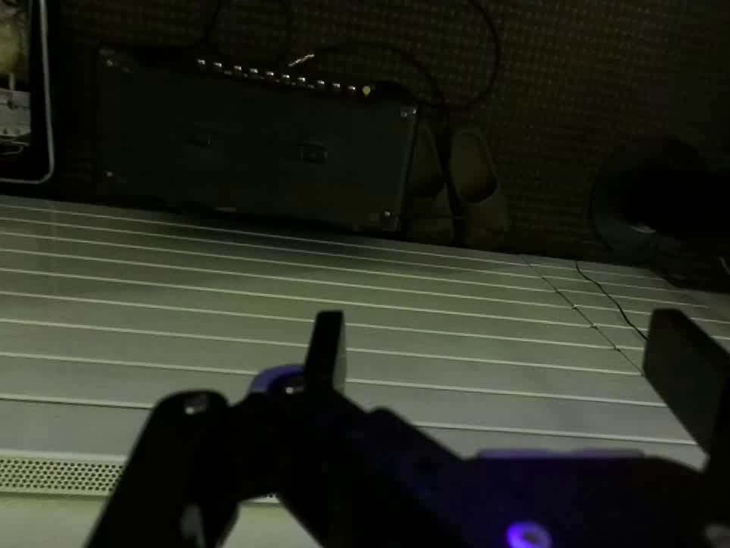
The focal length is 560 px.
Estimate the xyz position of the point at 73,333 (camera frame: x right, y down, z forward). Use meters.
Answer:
(-0.319, 0.066, 0.629)

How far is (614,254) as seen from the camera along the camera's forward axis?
1.293 metres

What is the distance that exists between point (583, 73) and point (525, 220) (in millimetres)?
330

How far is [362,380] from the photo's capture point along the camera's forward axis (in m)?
0.619

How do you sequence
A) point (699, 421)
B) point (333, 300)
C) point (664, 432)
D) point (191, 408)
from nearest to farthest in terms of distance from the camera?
point (191, 408), point (699, 421), point (664, 432), point (333, 300)

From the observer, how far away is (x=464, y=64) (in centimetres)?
113.4

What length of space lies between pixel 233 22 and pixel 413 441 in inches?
45.20

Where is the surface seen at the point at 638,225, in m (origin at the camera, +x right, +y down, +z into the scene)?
(0.640, -0.113, 1.278)

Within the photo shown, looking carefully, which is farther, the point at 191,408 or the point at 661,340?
the point at 661,340

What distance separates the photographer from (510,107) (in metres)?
1.169

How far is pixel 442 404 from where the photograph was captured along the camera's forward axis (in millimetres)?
594

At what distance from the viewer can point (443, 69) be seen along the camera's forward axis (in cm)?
113.6

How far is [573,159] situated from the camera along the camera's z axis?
1.218 metres

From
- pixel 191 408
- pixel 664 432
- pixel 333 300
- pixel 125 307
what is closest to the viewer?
pixel 191 408

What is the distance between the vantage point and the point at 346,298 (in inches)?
33.16

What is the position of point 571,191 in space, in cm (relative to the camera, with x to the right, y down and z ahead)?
(46.8, -18.7, 124.3)

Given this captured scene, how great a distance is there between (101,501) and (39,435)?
0.073 meters

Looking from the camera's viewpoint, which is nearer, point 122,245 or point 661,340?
point 661,340

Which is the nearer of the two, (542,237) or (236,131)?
(236,131)

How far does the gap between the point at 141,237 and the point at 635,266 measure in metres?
1.077

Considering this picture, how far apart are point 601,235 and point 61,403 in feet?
3.772

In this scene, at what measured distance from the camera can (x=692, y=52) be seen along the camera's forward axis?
1.151 metres

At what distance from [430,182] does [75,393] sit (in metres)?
0.840
